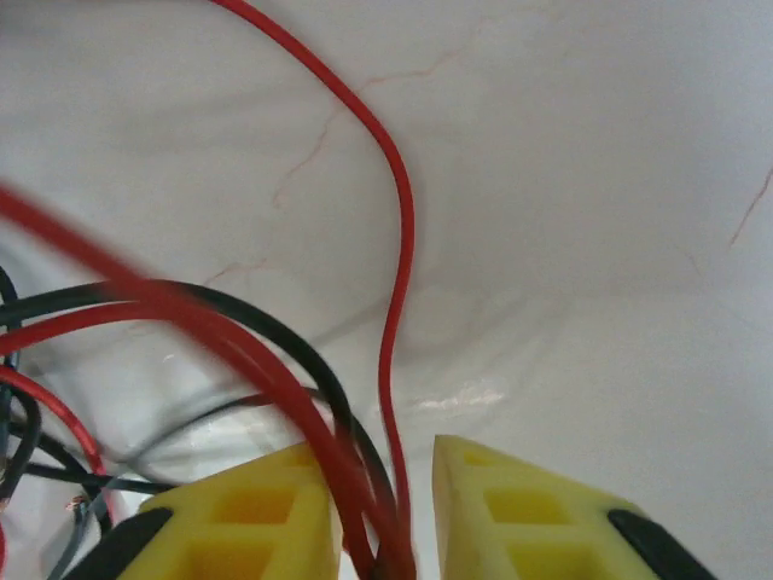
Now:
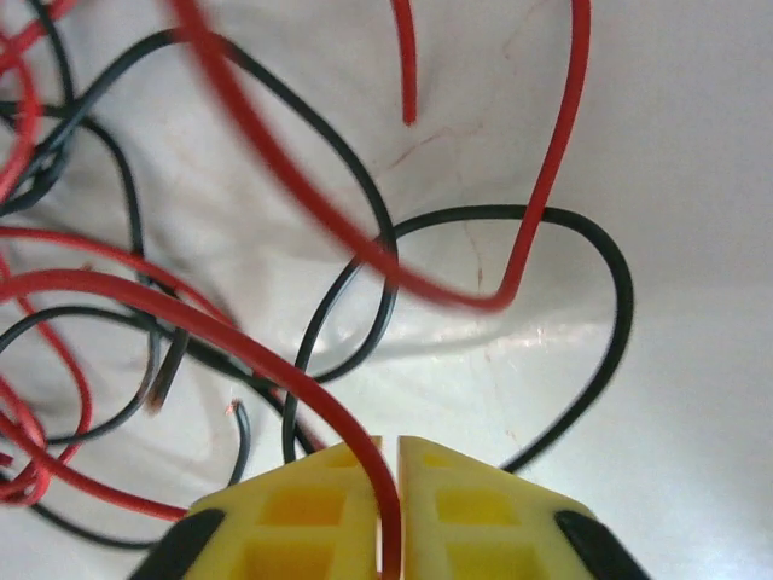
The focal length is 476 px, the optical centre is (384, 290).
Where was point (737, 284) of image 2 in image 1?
[489, 380]
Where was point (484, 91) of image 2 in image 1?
[261, 234]
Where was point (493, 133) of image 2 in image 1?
[273, 268]
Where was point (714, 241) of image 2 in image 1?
[464, 346]
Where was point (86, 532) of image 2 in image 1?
out of view
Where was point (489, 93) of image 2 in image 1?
[265, 236]
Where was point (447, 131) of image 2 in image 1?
[234, 267]
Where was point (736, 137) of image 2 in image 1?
[461, 265]
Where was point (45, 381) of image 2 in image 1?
out of view
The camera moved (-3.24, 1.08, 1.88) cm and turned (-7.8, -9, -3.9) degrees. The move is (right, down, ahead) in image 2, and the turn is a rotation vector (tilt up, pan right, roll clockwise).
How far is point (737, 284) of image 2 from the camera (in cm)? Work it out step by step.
In image 1: (489, 380)
Lens distortion: small
With the camera's turn undone = (489, 380) rotated by (7.8, 9, 3.9) degrees = (564, 326)
Shift in x = 564 - 737 = -173 px
Pixels from centre = 564 - 384 = 180 px
Depth = (focal length * move right - pixels from centre * move ahead) / shift = (476 * (-3.24) - 180 * 1.88) / (-173) = (-1542.24 - 338.4) / (-173) = -1880.64 / (-173) = 10.9 cm
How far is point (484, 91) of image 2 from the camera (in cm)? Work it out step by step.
In image 1: (261, 234)
Lens distortion: small
With the camera's turn undone = (261, 234) rotated by (7.8, 9, 3.9) degrees = (342, 163)
Shift in x = 342 - 484 = -142 px
Pixels from centre = 342 - 384 = -42 px
Depth = (focal length * move right - pixels from centre * move ahead) / shift = (476 * (-3.24) - (-42) * 1.88) / (-142) = (-1542.24 - (-78.96)) / (-142) = -1463.28 / (-142) = 10.3 cm
